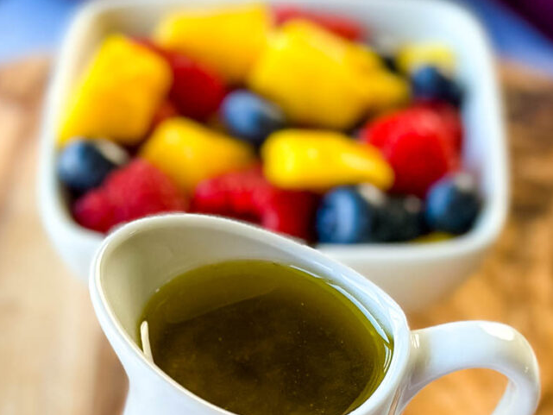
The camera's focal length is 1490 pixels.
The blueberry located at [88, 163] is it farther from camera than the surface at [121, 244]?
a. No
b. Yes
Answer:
b
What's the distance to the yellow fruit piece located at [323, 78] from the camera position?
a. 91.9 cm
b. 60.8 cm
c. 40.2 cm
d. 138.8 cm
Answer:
c
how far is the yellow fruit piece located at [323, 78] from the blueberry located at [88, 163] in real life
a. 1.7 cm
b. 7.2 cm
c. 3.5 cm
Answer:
b
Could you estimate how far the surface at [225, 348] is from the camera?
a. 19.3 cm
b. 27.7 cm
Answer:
b
